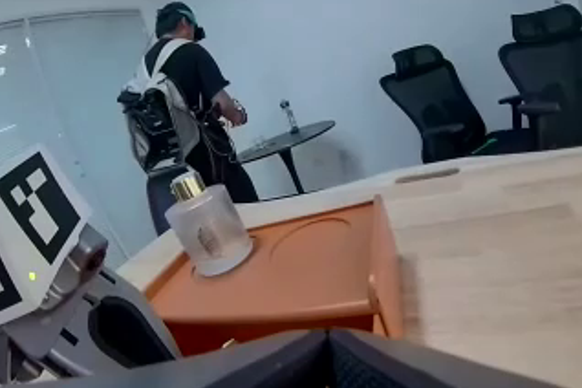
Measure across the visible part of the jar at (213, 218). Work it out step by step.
Real span ≈ 6.5 cm
Endpoints: (178, 238), (236, 207)
Apparent span = √((236 − 178)² + (238 − 207)²) = 66 px
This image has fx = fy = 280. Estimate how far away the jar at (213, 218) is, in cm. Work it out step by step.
Depth = focal length × real span / apparent span = 280 × 6.5 / 66 = 27.6 cm
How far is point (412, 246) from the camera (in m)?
0.31
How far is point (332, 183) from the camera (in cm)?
239.2
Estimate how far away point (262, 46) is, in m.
2.04
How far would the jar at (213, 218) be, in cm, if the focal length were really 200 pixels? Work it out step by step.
Depth = focal length × real span / apparent span = 200 × 6.5 / 66 = 19.7 cm
